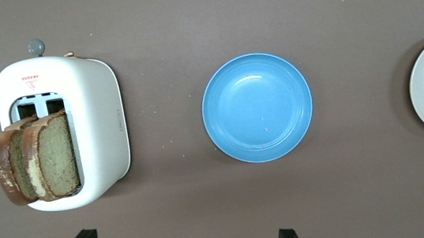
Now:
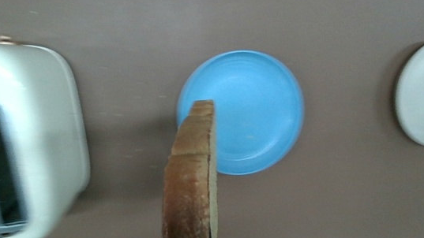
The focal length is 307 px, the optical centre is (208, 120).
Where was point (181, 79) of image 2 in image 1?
[204, 81]
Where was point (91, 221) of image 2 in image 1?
[134, 201]
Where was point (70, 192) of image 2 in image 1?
[114, 170]
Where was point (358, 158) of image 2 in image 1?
[375, 149]
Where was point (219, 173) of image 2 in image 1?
[240, 162]
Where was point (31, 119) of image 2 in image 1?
[84, 109]
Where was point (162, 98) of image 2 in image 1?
[189, 97]
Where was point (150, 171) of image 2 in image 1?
[181, 159]
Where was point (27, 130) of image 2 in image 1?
[81, 117]
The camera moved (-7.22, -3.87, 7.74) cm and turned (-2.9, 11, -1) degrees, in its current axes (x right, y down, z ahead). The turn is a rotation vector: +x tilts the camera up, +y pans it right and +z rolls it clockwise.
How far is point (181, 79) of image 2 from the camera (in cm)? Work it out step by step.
Match in image 1: (204, 81)
Lens distortion: small
Without the rotation = (204, 81) rotated by (2.9, -11, 1) degrees = (145, 63)
Shift in x = 145 - 181 = -36 px
Pixels from centre = 145 - 208 = -63 px
Depth = (focal length * move right - pixels from centre * move ahead) / shift = (307 * (-7.22) - (-63) * 7.74) / (-36) = (-2216.54 - (-487.62)) / (-36) = -1728.92 / (-36) = 48.0 cm
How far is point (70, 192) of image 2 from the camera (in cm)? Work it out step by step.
Match in image 1: (114, 170)
Lens distortion: small
Without the rotation = (114, 170) rotated by (2.9, -11, 1) degrees = (45, 155)
Shift in y = 155 - 192 = -37 px
Pixels from centre = 155 - 120 = 35 px
Depth = (focal length * move down - pixels from centre * move ahead) / shift = (307 * (-3.87) - 35 * 7.74) / (-37) = (-1188.09 - 270.9) / (-37) = -1458.99 / (-37) = 39.4 cm
